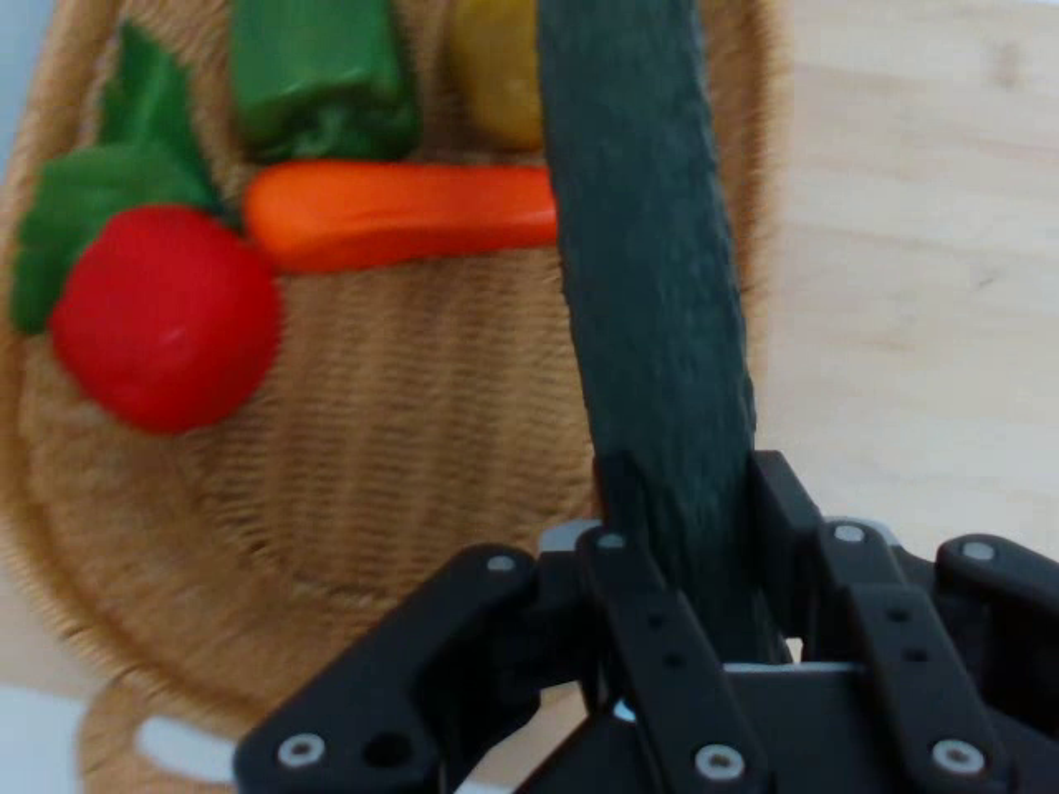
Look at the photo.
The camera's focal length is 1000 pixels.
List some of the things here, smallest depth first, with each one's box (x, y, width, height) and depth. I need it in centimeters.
1. red tomato: [50, 207, 231, 226], 33.3 cm
2. green leaf: [10, 142, 205, 192], 35.4 cm
3. green bell pepper: [230, 0, 192, 162], 36.2 cm
4. yellow vegetable: [448, 0, 95, 151], 37.2 cm
5. orange carrot: [243, 160, 315, 113], 37.5 cm
6. green leaf: [98, 23, 124, 187], 38.3 cm
7. wicker basket: [0, 0, 779, 791], 39.1 cm

